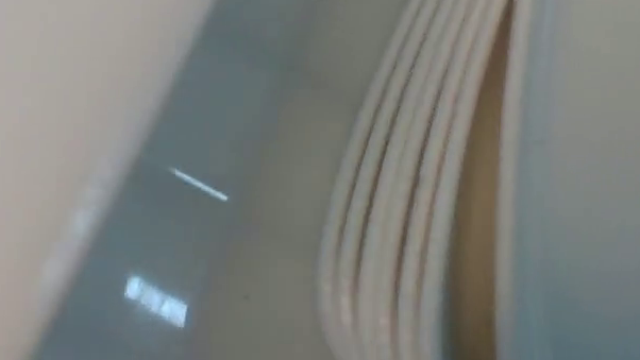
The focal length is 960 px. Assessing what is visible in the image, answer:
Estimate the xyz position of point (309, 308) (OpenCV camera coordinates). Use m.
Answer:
(-0.003, 0.033, 0.242)

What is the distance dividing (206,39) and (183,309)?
65 millimetres

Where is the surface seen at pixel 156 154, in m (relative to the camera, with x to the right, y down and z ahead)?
(-0.038, -0.006, 0.227)

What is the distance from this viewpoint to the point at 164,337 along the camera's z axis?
22.4 cm

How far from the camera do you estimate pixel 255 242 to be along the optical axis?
0.778 ft

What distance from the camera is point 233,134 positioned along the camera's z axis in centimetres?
23.7

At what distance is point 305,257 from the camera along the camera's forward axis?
243mm

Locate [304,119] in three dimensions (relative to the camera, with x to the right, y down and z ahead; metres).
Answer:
(-0.004, -0.015, 0.246)

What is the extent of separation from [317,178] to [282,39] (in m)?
0.036

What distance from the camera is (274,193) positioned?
241 millimetres

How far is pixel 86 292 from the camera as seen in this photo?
217 mm

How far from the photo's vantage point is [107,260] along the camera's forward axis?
0.220 metres

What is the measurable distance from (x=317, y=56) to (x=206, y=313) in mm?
72

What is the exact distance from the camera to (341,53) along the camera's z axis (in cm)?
25.2

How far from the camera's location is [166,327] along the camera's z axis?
22.5 centimetres
